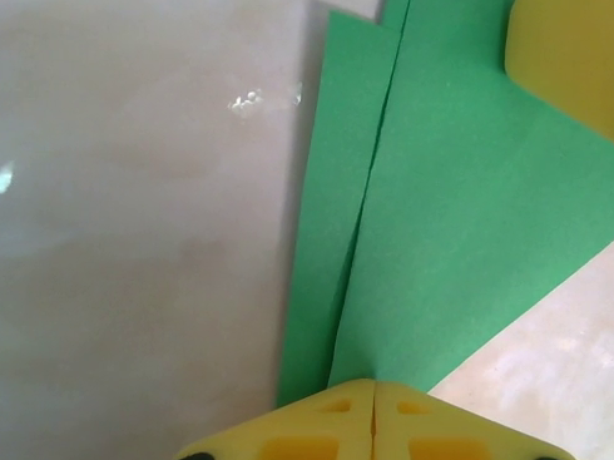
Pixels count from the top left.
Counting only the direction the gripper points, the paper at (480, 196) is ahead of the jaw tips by 2 cm.
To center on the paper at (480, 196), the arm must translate right.
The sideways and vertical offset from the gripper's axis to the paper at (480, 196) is 2 cm right and 3 cm up.
